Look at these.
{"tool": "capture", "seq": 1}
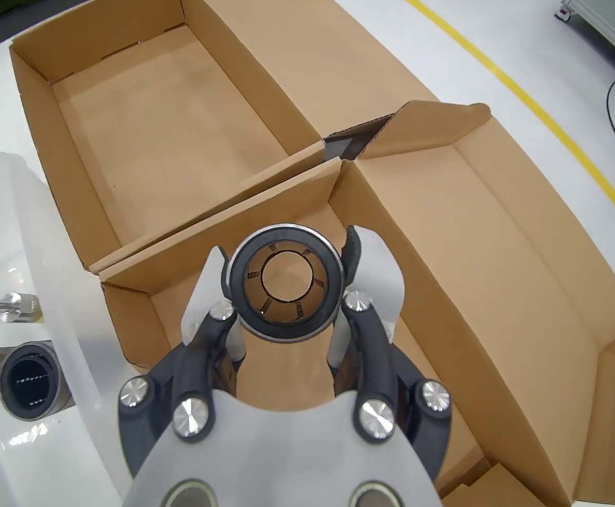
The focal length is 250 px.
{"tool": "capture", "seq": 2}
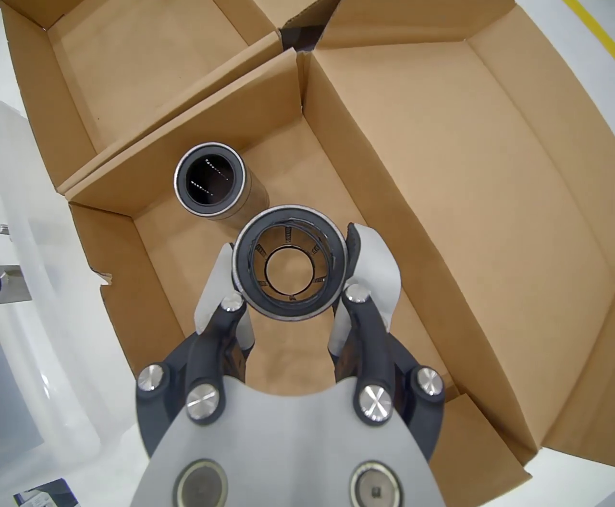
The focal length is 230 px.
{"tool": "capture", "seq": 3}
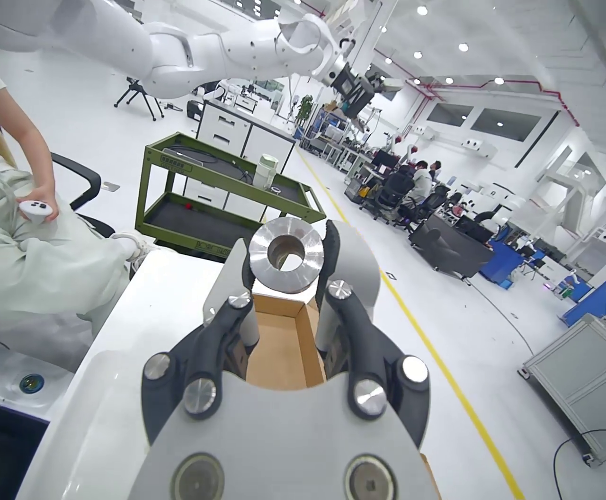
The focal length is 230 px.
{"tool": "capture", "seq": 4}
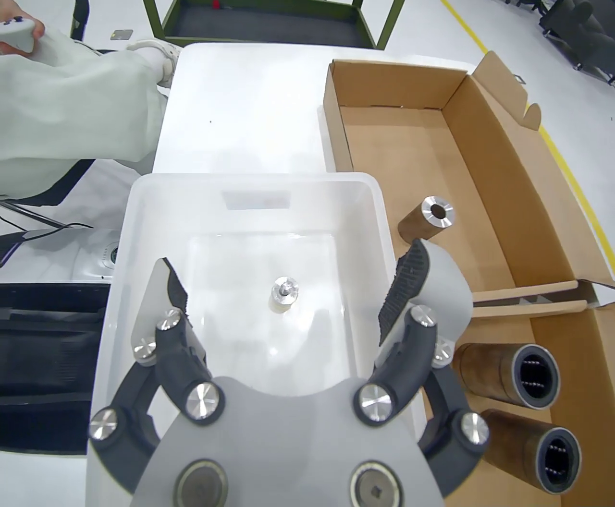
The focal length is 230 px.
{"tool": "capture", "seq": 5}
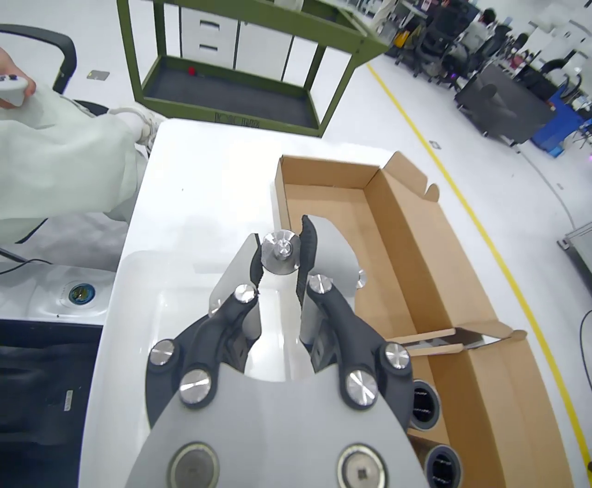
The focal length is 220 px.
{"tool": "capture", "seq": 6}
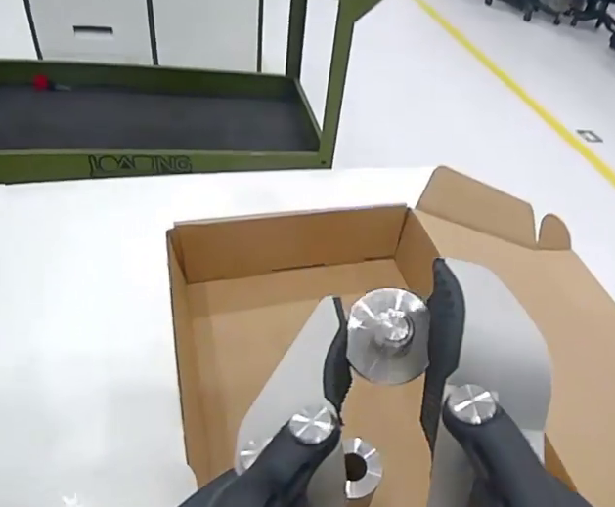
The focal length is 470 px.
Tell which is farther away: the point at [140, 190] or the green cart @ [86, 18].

the green cart @ [86, 18]

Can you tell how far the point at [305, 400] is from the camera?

roughly 9 cm

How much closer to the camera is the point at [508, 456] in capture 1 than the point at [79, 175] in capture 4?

25 cm

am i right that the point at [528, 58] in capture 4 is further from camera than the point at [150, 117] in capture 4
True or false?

true

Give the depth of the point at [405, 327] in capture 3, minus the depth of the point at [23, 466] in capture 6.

155 cm

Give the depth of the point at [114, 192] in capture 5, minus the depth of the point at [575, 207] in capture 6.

-126 cm

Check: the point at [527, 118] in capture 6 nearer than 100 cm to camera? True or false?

false

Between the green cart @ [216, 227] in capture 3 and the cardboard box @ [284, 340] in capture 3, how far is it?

roughly 80 cm

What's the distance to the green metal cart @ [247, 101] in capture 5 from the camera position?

roughly 90 cm

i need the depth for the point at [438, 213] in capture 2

roughly 15 cm

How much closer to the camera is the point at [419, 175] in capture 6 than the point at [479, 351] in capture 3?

147 cm

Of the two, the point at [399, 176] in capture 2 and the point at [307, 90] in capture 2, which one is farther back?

the point at [307, 90] in capture 2

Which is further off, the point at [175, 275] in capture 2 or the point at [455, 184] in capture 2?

the point at [175, 275] in capture 2

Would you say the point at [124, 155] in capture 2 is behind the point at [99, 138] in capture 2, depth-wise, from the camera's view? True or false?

false

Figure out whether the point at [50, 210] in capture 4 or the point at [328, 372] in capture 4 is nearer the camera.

the point at [328, 372] in capture 4

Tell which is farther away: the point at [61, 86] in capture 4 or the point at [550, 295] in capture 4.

the point at [61, 86] in capture 4

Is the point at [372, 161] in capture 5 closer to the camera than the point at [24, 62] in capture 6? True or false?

true

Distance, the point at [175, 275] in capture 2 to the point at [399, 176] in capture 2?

roughly 22 cm

